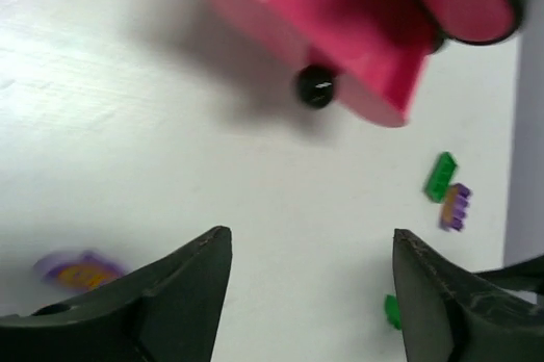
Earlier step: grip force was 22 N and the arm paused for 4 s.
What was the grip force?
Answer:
22 N
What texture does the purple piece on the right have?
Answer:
Bumpy, with ridges along its edge
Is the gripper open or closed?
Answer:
The gripper is open.
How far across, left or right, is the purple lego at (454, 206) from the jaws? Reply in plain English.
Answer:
Seen from the wrist camera, the purple lego at (454, 206) is offset from the fingertips by 179 mm right.
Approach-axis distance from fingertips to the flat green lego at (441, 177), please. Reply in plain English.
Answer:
Along where the gripper points, the separation between its tips and the flat green lego at (441, 177) is 277 mm.
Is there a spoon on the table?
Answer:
No, there is no spoon in view.
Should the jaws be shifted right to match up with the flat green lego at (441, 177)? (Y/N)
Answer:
Y
